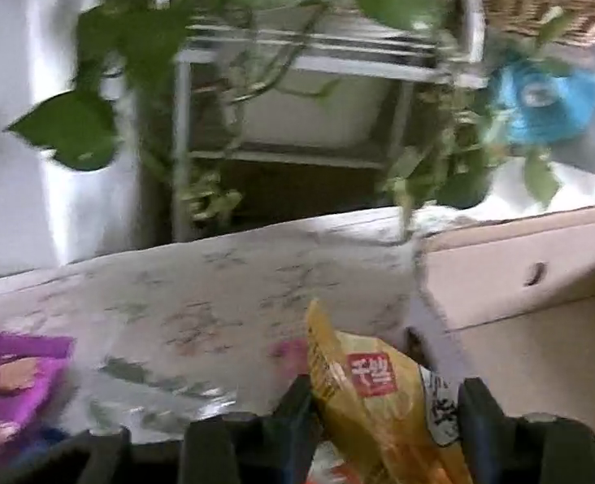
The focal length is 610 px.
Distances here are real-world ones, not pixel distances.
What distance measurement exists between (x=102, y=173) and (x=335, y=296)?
0.245 m

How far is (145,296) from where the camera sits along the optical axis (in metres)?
0.419

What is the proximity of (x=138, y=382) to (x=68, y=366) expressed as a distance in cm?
7.4

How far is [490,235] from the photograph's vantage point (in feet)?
1.134

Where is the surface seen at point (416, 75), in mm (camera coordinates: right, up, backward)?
(78, 112, -390)

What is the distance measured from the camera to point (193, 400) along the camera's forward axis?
30.6cm

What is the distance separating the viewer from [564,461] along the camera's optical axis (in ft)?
0.262

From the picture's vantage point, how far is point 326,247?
482 mm

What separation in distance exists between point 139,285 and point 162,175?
11.70 inches

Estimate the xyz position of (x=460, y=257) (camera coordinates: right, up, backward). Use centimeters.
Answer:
(9.4, -0.9, -34.3)

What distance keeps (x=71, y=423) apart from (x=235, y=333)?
0.136 m

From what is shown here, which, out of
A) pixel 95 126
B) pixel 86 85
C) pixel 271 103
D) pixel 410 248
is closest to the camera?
pixel 95 126

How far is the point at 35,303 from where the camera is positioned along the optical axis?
0.405 metres

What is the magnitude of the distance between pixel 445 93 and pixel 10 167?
29.9cm

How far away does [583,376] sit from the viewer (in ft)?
1.166

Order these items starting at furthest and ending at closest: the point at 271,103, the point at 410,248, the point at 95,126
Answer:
1. the point at 271,103
2. the point at 410,248
3. the point at 95,126

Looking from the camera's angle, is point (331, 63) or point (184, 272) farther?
point (184, 272)

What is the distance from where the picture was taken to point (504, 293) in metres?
0.377

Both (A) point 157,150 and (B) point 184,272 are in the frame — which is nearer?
(B) point 184,272

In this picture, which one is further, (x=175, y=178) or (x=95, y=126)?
(x=175, y=178)

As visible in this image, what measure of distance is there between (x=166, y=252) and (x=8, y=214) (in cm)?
12.6

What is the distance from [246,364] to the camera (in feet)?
1.218

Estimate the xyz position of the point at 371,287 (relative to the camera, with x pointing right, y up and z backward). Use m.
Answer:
(0.054, -0.034, -0.445)
